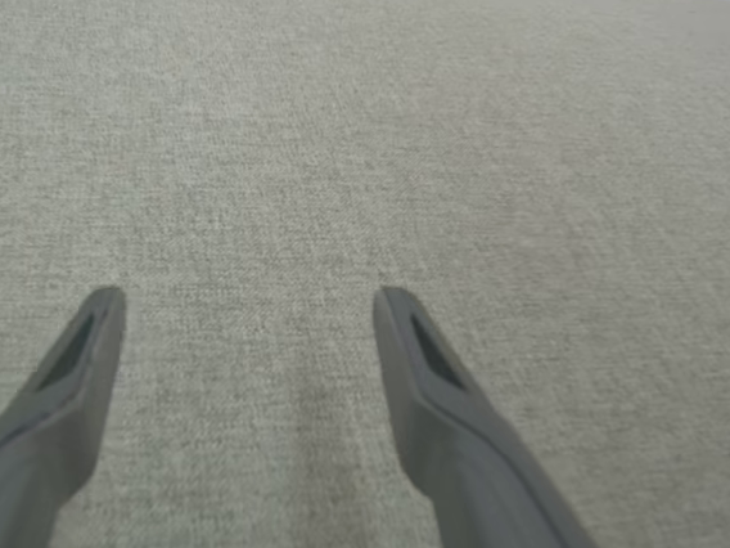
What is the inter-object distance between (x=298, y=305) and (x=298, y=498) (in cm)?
4.1

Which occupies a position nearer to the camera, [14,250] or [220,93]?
[14,250]

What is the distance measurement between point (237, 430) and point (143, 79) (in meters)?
0.113

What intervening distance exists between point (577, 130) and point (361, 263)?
0.346 ft

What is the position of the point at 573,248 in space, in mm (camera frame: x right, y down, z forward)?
(52, -7, 176)

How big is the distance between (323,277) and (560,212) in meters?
0.076

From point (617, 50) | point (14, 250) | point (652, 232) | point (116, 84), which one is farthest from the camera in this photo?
point (617, 50)

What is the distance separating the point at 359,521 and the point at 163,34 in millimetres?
161

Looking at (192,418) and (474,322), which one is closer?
(192,418)

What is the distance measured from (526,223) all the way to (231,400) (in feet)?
0.316

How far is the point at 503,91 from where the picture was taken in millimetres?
224

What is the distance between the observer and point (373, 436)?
12.2 cm

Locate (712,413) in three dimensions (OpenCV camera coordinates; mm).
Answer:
(74, 30, 153)

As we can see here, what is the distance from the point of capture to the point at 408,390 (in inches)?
3.40

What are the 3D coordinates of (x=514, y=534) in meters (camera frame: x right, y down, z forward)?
(0.015, 0.027, 0.070)

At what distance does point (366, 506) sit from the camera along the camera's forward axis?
114 millimetres

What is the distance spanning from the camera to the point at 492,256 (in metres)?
0.164

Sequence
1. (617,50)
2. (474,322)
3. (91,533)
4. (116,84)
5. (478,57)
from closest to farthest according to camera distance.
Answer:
1. (91,533)
2. (474,322)
3. (116,84)
4. (478,57)
5. (617,50)

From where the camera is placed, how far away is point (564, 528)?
0.070 meters

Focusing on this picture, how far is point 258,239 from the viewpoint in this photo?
14.5cm

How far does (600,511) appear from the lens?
129 millimetres

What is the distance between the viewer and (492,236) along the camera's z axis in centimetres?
17.0
